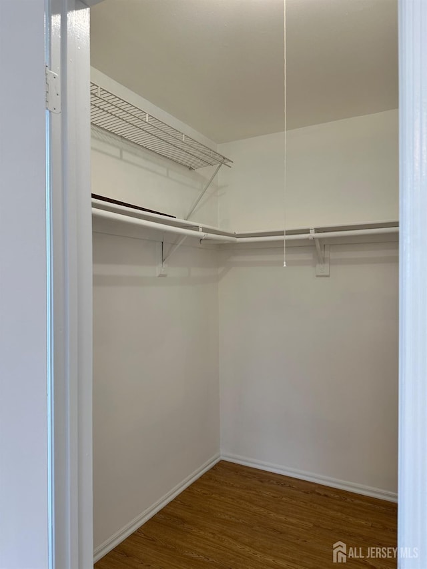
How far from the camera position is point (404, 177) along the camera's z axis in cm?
51

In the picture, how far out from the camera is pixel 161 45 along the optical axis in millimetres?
1692

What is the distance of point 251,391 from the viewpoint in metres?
2.94

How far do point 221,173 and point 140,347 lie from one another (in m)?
1.57

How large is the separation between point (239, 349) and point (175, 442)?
2.75 feet

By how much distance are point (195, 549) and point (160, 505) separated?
44 cm

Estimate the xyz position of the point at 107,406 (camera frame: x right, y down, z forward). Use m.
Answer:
(-0.56, 0.64, 2.00)

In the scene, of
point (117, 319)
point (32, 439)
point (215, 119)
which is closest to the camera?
point (32, 439)

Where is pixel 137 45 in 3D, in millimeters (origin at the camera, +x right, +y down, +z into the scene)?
(-340, -1063, 1692)

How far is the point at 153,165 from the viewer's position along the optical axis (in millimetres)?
2355

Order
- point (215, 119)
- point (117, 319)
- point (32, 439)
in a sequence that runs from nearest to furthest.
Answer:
point (32, 439), point (117, 319), point (215, 119)

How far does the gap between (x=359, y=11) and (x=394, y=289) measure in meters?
1.56

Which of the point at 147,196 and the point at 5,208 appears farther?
the point at 147,196

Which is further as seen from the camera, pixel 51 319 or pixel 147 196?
pixel 147 196

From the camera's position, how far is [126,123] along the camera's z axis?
1.96 meters

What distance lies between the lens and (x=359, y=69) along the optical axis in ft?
6.24

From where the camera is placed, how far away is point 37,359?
0.91 metres

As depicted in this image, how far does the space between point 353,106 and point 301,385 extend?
1.88m

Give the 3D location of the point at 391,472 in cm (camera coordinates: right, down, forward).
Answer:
(114, 121, 244)

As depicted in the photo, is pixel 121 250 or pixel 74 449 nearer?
pixel 74 449

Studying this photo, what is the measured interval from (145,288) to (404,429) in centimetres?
186

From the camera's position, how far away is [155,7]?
145 cm

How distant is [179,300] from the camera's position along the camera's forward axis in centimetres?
257
